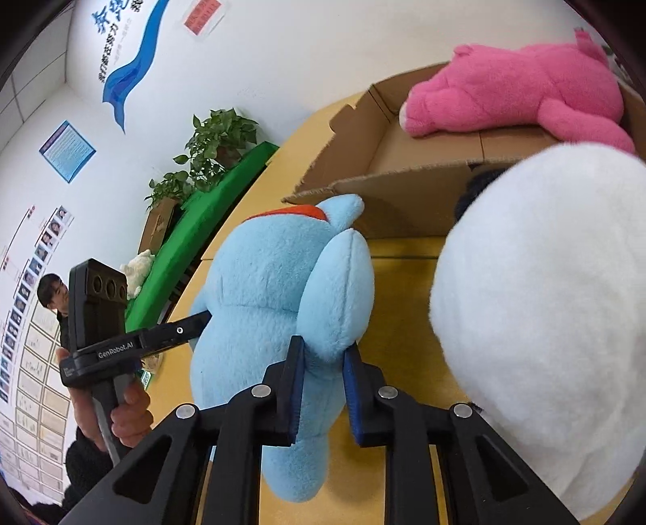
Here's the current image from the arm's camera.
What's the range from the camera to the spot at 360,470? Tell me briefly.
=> About 14.2 centimeters.
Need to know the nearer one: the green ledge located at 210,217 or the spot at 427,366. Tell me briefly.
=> The spot at 427,366 is closer.
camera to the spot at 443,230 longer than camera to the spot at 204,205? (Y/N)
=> N
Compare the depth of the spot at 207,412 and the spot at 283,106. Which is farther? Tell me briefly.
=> It would be the spot at 283,106.
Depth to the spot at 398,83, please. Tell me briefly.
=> I'd estimate 35.2 centimeters.
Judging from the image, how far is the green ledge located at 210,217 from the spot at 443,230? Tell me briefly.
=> ~98.7 centimeters
